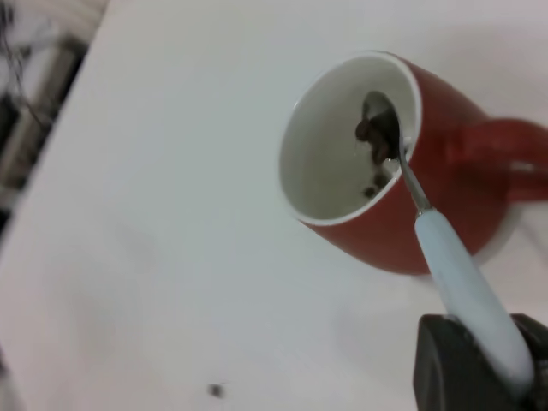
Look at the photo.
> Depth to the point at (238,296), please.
Estimated at 35.8cm.
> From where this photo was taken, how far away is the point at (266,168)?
Approximately 38.0cm.
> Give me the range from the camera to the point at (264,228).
Approximately 36.2cm.
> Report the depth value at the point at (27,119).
That's 108.5cm.
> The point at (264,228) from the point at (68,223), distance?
Roughly 31.6cm in a straight line.
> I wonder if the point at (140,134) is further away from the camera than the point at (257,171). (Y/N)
Y
